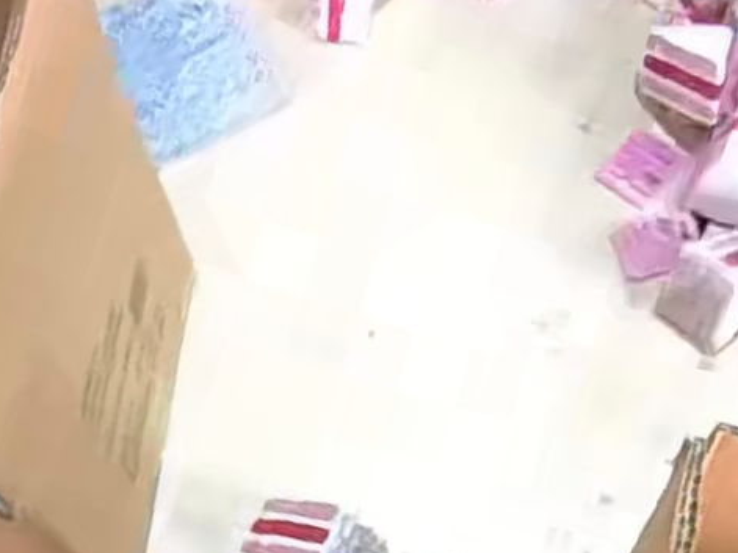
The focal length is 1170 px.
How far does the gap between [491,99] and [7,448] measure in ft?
1.826

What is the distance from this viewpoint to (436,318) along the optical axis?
96.3 centimetres

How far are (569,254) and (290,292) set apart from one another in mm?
230

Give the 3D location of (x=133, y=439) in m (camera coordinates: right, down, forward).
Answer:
(-0.143, 0.100, 0.713)

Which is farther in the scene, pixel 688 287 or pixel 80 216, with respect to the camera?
pixel 688 287

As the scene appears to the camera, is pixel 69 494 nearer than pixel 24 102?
No

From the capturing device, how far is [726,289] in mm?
774

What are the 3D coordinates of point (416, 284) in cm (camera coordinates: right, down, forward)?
(3.9, 0.7, 96.1)

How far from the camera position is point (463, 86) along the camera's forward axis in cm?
96.3

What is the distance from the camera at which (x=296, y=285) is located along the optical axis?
0.934 meters

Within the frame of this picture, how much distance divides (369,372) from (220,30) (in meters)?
0.295

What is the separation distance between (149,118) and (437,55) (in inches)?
9.38

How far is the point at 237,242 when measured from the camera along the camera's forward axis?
919 mm

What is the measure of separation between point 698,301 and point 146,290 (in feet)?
1.198

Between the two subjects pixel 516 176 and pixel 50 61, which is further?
pixel 516 176

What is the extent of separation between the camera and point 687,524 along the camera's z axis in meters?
0.323

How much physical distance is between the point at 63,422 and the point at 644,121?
1.792 feet

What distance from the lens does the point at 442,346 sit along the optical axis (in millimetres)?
963

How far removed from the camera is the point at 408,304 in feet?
3.143

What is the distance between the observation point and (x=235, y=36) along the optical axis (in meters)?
0.947

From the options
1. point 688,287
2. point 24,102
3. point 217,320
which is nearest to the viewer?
point 24,102

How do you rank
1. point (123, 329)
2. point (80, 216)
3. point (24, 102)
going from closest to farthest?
point (24, 102)
point (80, 216)
point (123, 329)

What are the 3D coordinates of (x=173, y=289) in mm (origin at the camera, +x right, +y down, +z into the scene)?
(-129, 9, 777)
